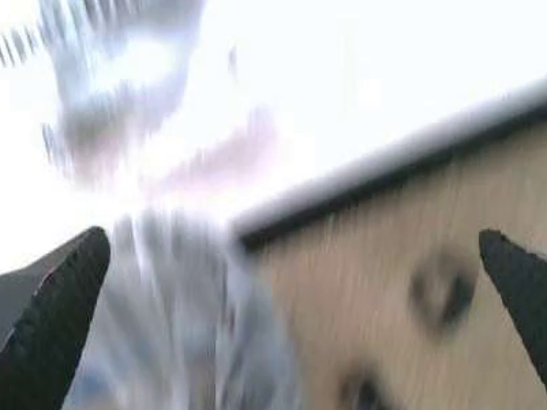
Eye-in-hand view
Out of pixel (x=448, y=82) and pixel (x=505, y=409), closest to the camera is pixel (x=505, y=409).
Straight-line distance, pixel (x=51, y=2) to pixel (x=79, y=120): 74 millimetres.
Measured from the camera, pixel (x=100, y=124) is 370 millimetres away.
From the camera's viewpoint, the farther of pixel (x=389, y=384) and pixel (x=51, y=2) is pixel (x=389, y=384).
In the comparison between pixel (x=505, y=203) and pixel (x=79, y=120), the closer to the camera is pixel (x=79, y=120).
Measured in 3D, the distance from pixel (x=389, y=384) to pixel (x=100, y=124) is 329 millimetres.
The real-world distance between pixel (x=505, y=409) and pixel (x=448, y=82) is approximately 243 millimetres.
